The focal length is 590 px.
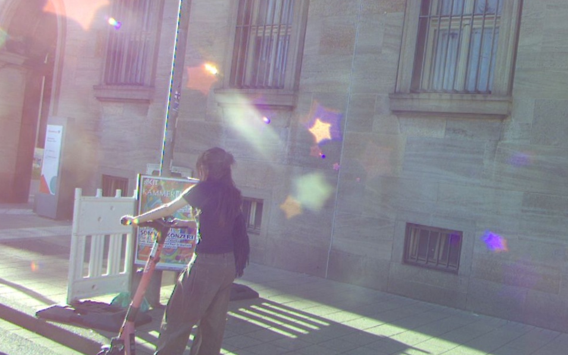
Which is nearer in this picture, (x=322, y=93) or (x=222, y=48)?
(x=322, y=93)

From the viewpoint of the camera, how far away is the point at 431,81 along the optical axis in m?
7.88

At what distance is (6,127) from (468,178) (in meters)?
12.0

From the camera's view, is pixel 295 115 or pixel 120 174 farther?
pixel 120 174

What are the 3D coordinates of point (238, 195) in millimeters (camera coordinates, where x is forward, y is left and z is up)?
(4209, 299, -124)

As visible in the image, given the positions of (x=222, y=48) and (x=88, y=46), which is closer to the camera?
(x=222, y=48)

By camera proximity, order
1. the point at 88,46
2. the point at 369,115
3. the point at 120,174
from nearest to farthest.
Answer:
the point at 369,115
the point at 120,174
the point at 88,46

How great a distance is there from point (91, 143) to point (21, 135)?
170 inches

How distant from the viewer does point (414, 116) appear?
7.63 meters

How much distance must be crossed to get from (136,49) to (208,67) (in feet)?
7.83

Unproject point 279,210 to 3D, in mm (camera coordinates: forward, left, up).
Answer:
(9017, 30, -476)

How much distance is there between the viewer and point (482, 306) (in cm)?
679

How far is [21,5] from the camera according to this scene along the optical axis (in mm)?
14700

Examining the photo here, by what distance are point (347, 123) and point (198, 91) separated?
125 inches

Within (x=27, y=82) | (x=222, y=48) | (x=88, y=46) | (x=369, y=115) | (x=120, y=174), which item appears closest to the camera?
(x=369, y=115)

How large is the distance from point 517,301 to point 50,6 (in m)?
12.8

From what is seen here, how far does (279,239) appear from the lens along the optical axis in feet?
29.4

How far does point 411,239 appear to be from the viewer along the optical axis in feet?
25.0

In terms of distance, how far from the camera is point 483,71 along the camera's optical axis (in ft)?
24.2

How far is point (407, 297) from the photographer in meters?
7.45

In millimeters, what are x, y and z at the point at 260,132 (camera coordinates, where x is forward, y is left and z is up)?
(9406, 327, 679)

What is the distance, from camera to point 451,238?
730 cm

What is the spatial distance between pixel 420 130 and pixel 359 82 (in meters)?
1.23
